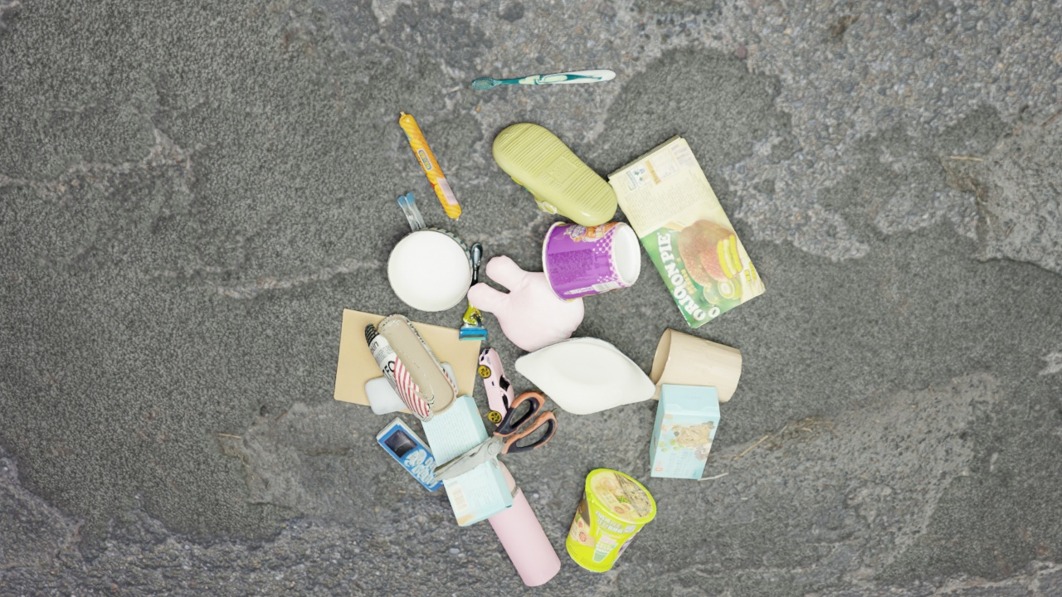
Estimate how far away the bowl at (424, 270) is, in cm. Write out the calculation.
Opposite edges: (387, 270), (472, 270)
True size ≈ 11.8 cm
Size in the image = 472 - 387 = 85 px
Focal length ≈ 760 px
Depth = focal length · true size / size in the image = 760 · 11.8 / 85 = 105.5 cm
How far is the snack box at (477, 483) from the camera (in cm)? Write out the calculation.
Opposite edges: (447, 410), (487, 518)
True size ≈ 16.8 cm
Size in the image = √((487 - 447)² + (518 - 410)²) = 115 px
Depth = focal length · true size / size in the image = 760 · 16.8 / 115 = 111.0 cm
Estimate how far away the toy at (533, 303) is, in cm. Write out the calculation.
Opposite edges: (486, 264), (578, 326)
True size ≈ 15.7 cm
Size in the image = √((578 - 486)² + (326 - 264)²) = 111 px
Depth = focal length · true size / size in the image = 760 · 15.7 / 111 = 107.5 cm
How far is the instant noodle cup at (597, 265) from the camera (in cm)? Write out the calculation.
Opposite edges: (542, 261), (641, 261)
True size ≈ 13.0 cm
Size in the image = 641 - 542 = 99 px
Depth = focal length · true size / size in the image = 760 · 13.0 / 99 = 99.8 cm
